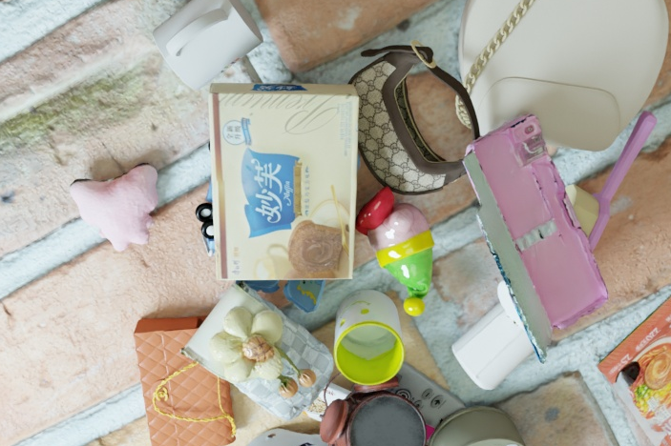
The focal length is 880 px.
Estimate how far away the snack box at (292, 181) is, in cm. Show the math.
Edges: (284, 84), (284, 281)
Physical span ≈ 21.2 cm
Span in pixels = 281 − 84 = 197 px
Distance from the camera = focal length × physical span / span in pixels = 880 × 21.2 / 197 = 94.7 cm
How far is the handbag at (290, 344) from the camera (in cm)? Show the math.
Edges: (208, 314), (322, 393)
Physical span ≈ 16.5 cm
Span in pixels = √((322 − 208)² + (393 − 314)²) = 139 px
Distance from the camera = focal length × physical span / span in pixels = 880 × 16.5 / 139 = 104.5 cm
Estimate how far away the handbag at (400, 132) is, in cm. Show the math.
Edges: (412, 44), (412, 195)
Physical span ≈ 16.3 cm
Span in pixels = 195 − 44 = 151 px
Distance from the camera = focal length × physical span / span in pixels = 880 × 16.3 / 151 = 95.0 cm
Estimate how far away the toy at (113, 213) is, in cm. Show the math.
Edges: (69, 193), (157, 193)
Physical span ≈ 10.2 cm
Span in pixels = 157 − 69 = 88 px
Distance from the camera = focal length × physical span / span in pixels = 880 × 10.2 / 88 = 102.0 cm
